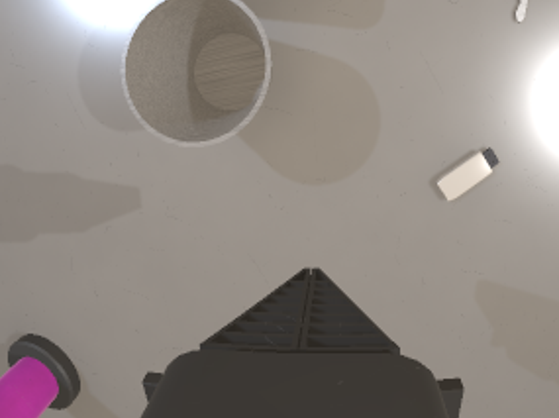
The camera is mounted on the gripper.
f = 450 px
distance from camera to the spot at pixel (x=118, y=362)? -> It's roughly 41.9 cm from the lens.
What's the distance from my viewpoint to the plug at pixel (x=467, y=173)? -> Roughly 31.5 cm.
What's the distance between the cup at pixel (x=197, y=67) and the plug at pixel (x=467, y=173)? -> Straight line: 22.3 cm.
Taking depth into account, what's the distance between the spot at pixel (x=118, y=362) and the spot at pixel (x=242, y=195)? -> Straight line: 22.6 cm.
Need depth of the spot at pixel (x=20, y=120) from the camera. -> Maybe 36.6 cm.
